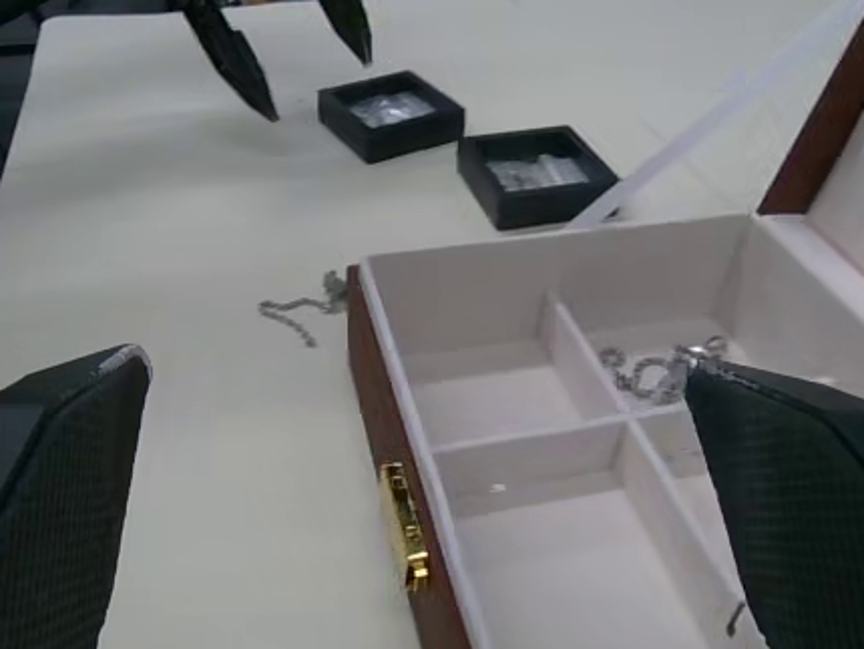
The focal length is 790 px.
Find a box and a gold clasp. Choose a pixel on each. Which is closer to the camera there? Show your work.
Box: at (380, 141), depth ≈ 45.9 cm
Gold clasp: at (396, 503), depth ≈ 22.1 cm
Comparison: 22.1 < 45.9
Closer to the camera: gold clasp
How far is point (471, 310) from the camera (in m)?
0.315
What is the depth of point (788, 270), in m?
0.296
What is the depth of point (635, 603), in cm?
24.0
